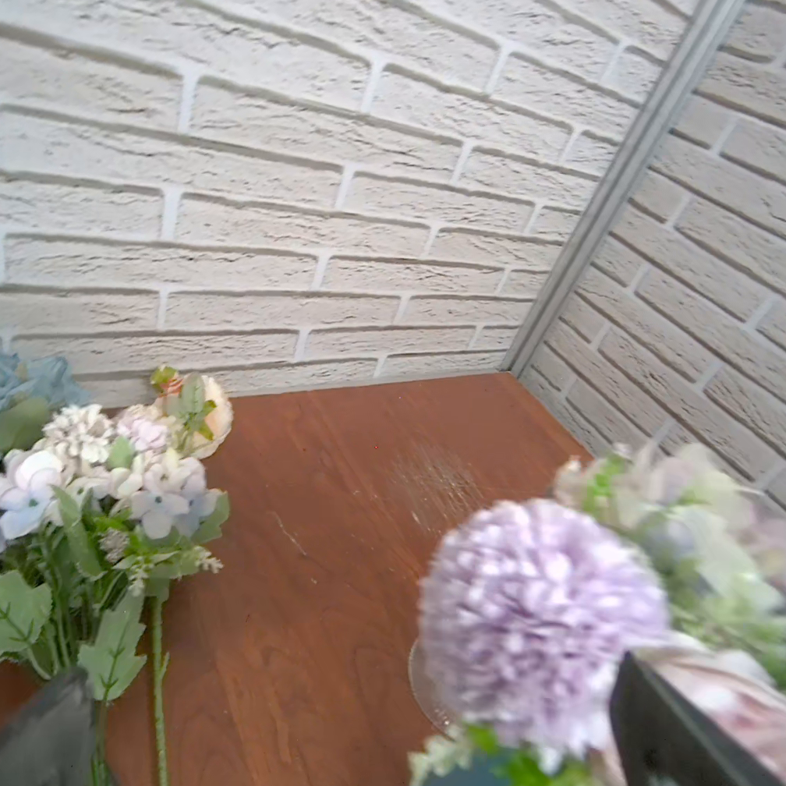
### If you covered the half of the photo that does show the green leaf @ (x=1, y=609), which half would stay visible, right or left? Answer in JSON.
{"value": "right"}

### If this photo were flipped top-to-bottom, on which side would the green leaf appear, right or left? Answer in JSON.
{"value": "left"}

